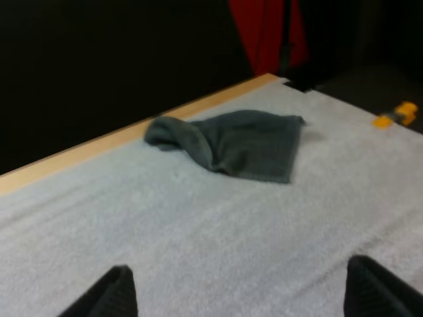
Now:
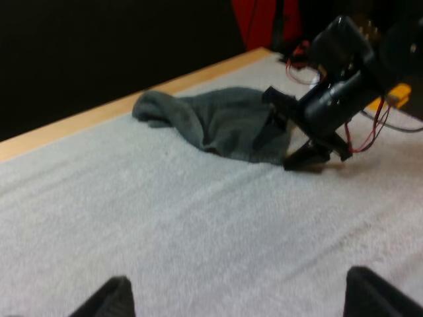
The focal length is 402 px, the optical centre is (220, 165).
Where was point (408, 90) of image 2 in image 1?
[415, 108]
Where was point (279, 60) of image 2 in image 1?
[285, 83]
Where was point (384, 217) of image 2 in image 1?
[394, 232]
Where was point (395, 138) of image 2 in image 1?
[402, 154]
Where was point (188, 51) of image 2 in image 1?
[197, 79]
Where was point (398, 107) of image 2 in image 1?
[405, 125]
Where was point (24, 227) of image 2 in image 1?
[39, 250]
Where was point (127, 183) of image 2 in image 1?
[139, 205]
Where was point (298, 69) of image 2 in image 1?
[303, 92]
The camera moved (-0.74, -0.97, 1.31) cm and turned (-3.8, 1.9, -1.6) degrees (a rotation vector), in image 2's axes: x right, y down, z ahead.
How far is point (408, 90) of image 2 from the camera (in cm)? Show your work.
Match in image 1: (415, 108)
Lens distortion: small
With the camera's turn undone = (415, 108) rotated by (3.8, -1.9, 1.6) degrees = (403, 87)
Parallax in x = 403 − 408 = -5 px, too small to triangulate
Depth ≈ 78.5 cm
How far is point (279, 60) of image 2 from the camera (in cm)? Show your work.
Match in image 1: (285, 83)
Lens distortion: small
With the camera's turn undone = (285, 83) rotated by (3.8, -1.9, 1.6) degrees = (275, 57)
Parallax in x = 275 − 279 = -4 px, too small to triangulate
Depth ≈ 89.1 cm
